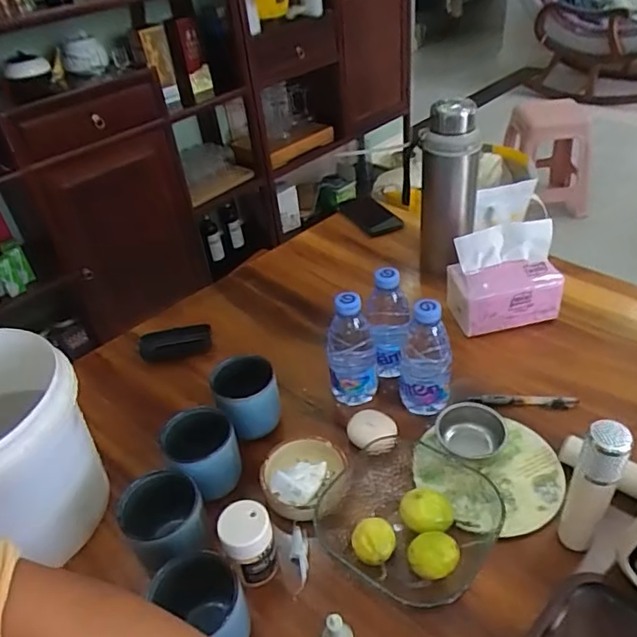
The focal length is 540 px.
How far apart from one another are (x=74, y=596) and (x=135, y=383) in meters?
0.525

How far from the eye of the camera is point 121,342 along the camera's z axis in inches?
35.19

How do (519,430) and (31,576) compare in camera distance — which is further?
(519,430)

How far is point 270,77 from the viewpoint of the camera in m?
2.197

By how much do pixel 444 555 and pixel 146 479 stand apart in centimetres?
31.6

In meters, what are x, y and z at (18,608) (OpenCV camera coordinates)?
(-0.169, 0.163, 0.306)

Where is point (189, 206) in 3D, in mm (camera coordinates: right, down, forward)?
(-449, -389, 1890)

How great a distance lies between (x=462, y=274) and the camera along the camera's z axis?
82.3 centimetres

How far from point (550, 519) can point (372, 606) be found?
21.2 cm

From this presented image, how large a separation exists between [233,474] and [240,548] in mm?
144

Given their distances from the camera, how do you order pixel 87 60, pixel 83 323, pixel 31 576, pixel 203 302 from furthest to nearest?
pixel 83 323
pixel 87 60
pixel 203 302
pixel 31 576

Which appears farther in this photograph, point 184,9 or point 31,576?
point 184,9

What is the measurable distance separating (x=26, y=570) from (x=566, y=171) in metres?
2.612

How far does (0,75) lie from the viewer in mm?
1585

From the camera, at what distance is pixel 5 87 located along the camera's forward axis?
5.158ft

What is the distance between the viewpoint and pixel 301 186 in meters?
2.477

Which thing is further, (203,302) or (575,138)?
(575,138)

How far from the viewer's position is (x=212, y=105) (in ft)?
6.535

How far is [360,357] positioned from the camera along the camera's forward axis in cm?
73.7

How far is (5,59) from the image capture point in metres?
1.575

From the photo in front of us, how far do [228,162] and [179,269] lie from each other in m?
0.552

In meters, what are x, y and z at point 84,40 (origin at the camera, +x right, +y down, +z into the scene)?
(-0.716, -0.851, 1.660)

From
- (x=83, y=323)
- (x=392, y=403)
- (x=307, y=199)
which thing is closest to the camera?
(x=392, y=403)
